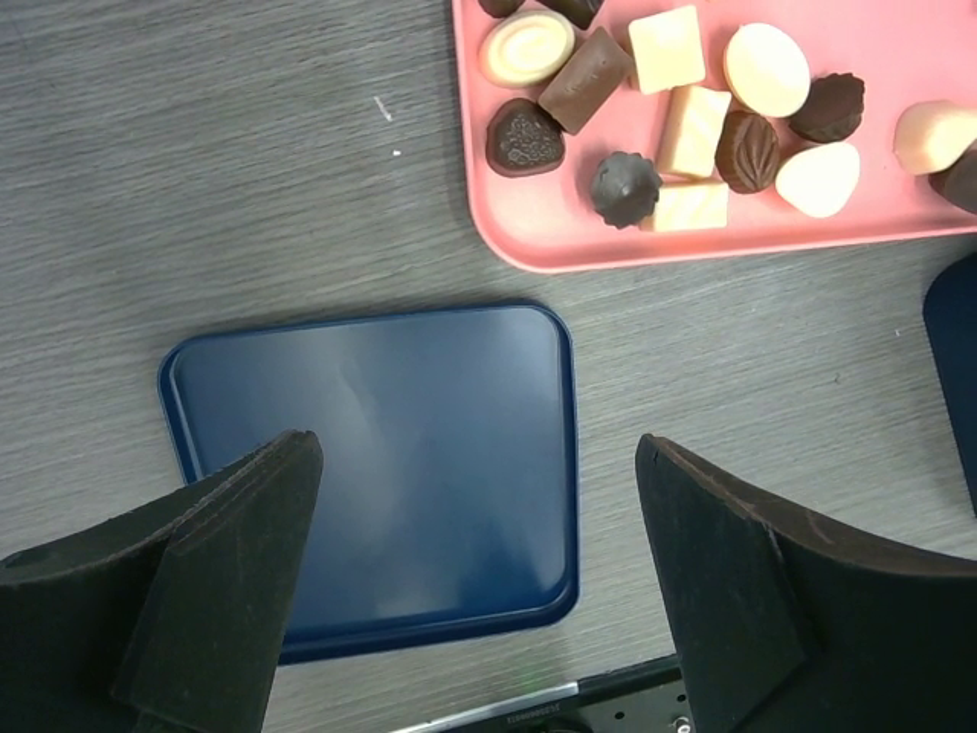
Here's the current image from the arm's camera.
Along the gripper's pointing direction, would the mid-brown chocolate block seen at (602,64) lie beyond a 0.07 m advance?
yes
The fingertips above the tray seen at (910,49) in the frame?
No.
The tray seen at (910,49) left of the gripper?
no
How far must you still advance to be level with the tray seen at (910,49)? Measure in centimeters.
Around 18.7 cm forward.
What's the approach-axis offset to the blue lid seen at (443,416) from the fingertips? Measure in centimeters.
About 8.8 cm, forward only.
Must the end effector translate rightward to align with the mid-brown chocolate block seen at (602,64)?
yes
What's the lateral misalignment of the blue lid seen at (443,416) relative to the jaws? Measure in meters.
Roughly 0.019 m left.
